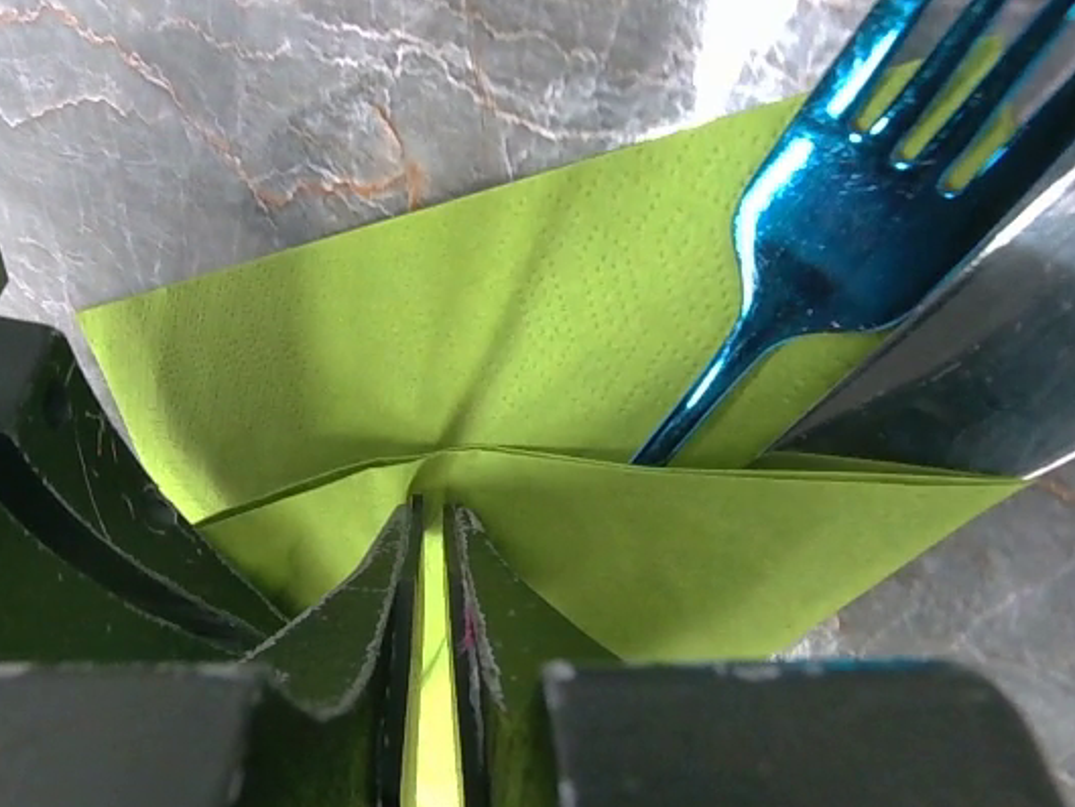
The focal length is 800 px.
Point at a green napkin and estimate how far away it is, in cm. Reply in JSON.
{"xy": [478, 350], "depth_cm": 13.1}
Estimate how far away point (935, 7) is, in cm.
7.9
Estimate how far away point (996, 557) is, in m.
0.10
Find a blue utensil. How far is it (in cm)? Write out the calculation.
Pixel: (848, 226)
Opposite edges: (781, 140), (956, 266)
Apparent span = √((956 − 781)² + (266 − 140)²) = 216 px
True span ≈ 2.4 cm
Distance from the camera = focal length × true span ÷ apparent span = 800 × 2.4 ÷ 216 = 8.9 cm
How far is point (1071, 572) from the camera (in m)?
0.09
